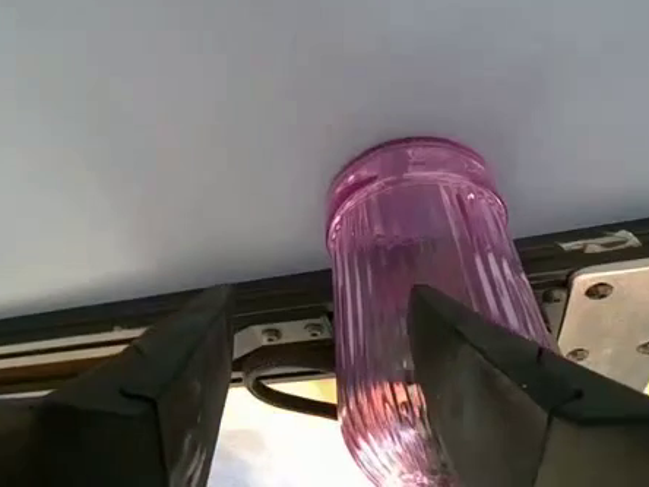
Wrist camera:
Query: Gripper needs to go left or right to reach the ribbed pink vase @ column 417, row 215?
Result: right
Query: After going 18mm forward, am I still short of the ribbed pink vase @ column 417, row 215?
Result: Yep
